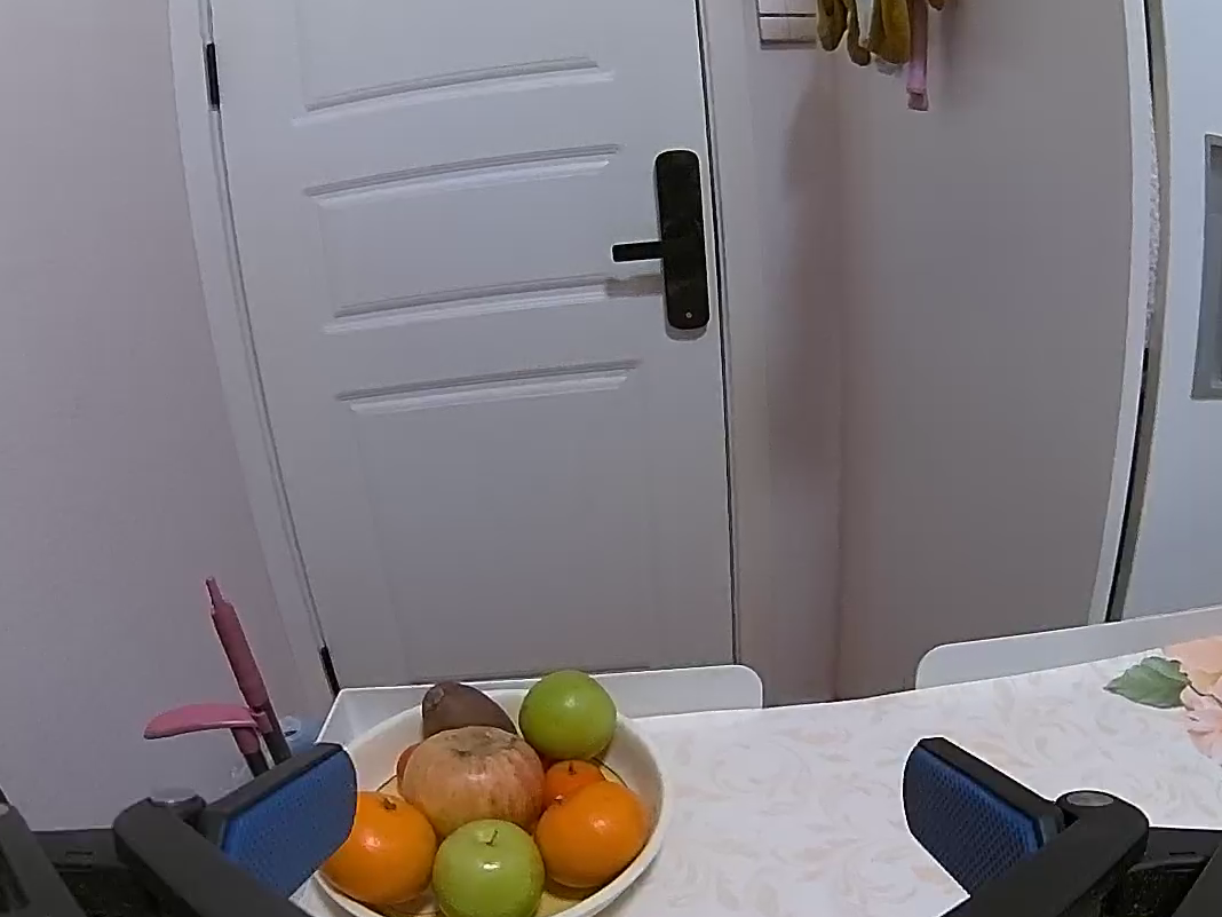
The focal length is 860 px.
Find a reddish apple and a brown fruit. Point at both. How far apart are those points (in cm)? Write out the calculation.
Reddish apple: at (473, 779), depth: about 40.3 cm
Brown fruit: at (462, 706), depth: about 47.1 cm
Offset in the image plane: about 3.0 cm
Depth offset = 47.1 - 40.3 = 6.8 cm
Distance = sqrt(offset in the image plane^2 + depth offset^2) = sqrt(3.0^2 + 6.8^2) = 7.4 cm
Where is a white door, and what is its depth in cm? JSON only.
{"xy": [469, 220], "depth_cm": 119.7}
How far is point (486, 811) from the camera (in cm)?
40.0
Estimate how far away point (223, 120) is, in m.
1.098
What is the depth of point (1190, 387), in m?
0.525
